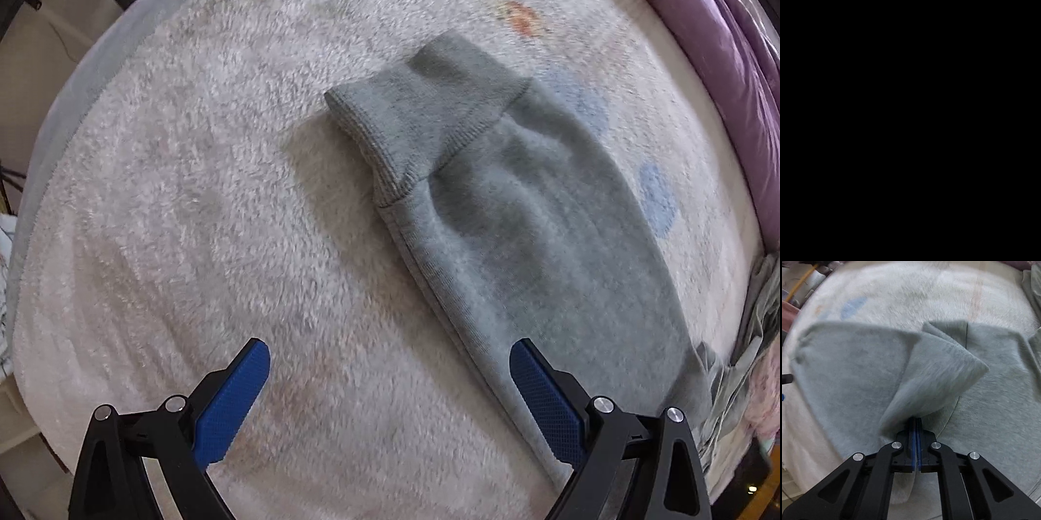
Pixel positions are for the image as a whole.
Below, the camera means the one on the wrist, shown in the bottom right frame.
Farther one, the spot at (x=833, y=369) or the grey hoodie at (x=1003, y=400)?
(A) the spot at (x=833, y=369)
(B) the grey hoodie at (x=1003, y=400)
A
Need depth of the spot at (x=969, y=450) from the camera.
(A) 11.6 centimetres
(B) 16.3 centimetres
A
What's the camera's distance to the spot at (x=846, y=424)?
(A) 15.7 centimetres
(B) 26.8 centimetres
A
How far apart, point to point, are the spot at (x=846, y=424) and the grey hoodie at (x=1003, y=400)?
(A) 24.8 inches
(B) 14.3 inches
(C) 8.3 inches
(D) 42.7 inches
C
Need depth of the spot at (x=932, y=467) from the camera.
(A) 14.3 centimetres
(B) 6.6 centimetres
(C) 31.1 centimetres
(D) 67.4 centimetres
B
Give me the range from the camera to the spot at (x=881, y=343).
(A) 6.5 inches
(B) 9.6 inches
A
